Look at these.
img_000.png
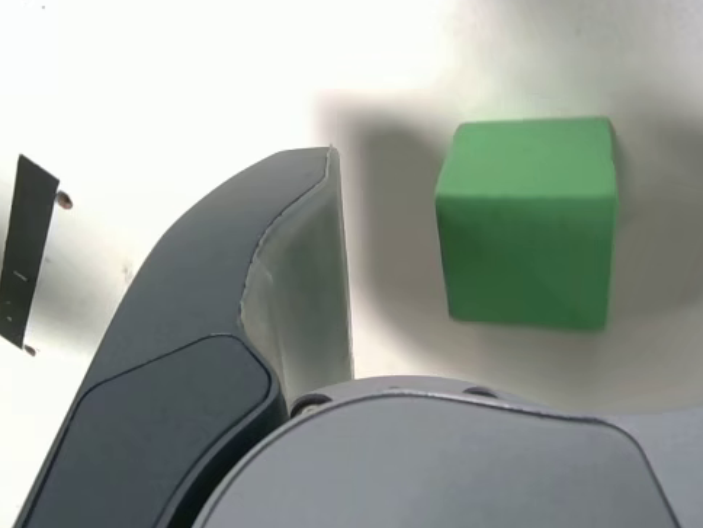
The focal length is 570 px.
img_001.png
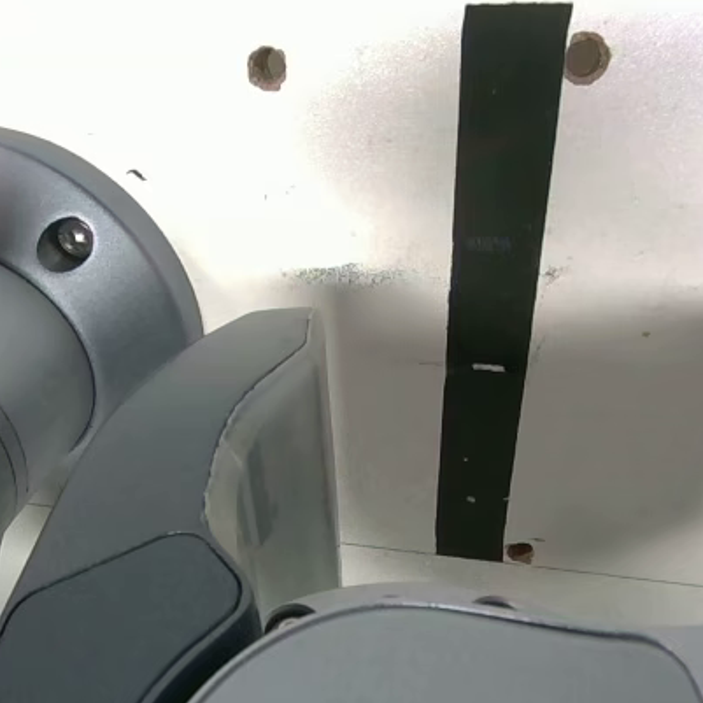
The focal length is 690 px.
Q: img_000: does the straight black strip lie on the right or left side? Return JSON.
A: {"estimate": "left"}
